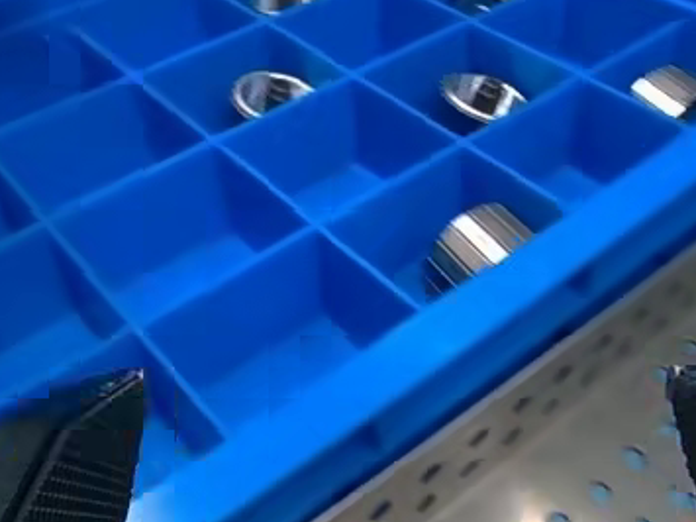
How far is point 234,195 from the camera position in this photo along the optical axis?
0.825 ft

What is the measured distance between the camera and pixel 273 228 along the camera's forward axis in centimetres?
24.1

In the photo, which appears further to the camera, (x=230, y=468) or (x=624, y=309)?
(x=624, y=309)

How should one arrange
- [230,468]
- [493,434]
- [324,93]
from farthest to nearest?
[324,93], [493,434], [230,468]

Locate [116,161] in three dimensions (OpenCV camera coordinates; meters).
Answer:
(-0.084, -0.036, 0.278)

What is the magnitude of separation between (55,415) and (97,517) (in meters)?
0.012

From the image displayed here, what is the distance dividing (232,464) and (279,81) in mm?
171

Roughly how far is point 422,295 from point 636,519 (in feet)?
0.287

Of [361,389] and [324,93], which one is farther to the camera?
[324,93]

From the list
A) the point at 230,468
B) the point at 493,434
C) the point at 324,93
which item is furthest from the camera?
the point at 324,93

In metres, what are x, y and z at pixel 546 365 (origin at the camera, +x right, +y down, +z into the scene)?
(0.048, 0.026, 0.190)

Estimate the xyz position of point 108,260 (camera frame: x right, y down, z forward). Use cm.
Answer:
(-7.5, 0.0, 23.9)

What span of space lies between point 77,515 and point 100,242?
0.556 feet

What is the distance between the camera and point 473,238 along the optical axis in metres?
0.221

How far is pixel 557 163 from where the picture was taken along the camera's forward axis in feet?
0.944

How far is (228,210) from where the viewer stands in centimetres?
25.9

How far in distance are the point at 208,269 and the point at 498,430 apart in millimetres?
110

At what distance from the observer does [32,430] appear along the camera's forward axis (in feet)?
0.248

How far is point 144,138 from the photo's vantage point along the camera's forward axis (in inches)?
11.07

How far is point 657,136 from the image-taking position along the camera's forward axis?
25.9 cm

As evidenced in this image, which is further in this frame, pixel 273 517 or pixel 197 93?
pixel 197 93

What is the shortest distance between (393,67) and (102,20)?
4.60 inches

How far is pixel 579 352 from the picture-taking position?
0.657 feet
